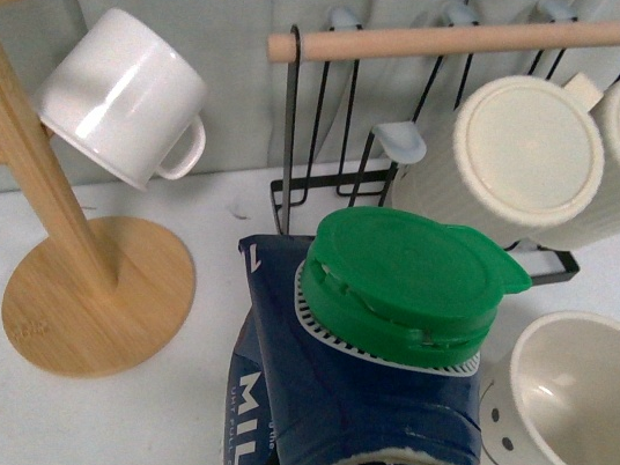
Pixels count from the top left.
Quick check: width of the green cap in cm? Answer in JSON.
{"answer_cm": 3.0}

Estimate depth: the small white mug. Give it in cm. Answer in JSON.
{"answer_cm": 21.8}

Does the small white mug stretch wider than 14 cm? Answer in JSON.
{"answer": false}

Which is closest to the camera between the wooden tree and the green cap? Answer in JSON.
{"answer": "green cap"}

